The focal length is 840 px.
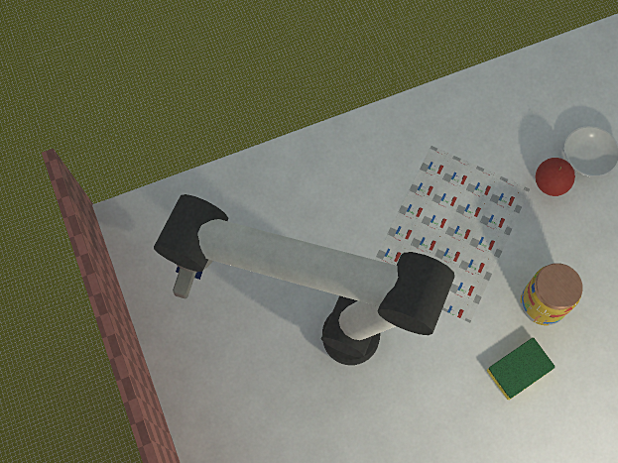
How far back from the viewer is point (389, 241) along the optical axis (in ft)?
5.207

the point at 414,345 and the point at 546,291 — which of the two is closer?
the point at 546,291

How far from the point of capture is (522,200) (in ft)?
5.275

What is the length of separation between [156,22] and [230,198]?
4.301 ft

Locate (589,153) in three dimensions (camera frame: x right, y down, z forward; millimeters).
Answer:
(553, -155, 1634)

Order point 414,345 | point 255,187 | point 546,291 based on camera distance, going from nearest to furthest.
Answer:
point 546,291, point 414,345, point 255,187

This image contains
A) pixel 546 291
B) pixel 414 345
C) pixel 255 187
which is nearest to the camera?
pixel 546 291

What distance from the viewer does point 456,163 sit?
5.375 feet

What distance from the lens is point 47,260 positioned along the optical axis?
246.9cm

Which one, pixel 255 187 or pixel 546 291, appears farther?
pixel 255 187

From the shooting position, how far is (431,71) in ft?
8.691

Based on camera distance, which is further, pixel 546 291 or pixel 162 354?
pixel 162 354

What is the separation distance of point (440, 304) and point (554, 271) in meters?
0.418

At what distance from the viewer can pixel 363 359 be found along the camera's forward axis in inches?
58.30

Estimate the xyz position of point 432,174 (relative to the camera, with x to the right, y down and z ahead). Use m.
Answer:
(0.240, -0.110, 1.631)

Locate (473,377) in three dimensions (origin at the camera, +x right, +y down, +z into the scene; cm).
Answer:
(29.5, 26.1, 149.5)

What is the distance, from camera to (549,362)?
4.836ft

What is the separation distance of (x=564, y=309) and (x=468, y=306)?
183mm

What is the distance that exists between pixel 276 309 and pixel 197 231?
0.387 meters

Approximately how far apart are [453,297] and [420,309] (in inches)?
19.02

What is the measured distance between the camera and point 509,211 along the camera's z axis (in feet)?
5.252

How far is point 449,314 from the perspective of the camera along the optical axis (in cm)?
153.6

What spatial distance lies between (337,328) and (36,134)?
1.562 metres
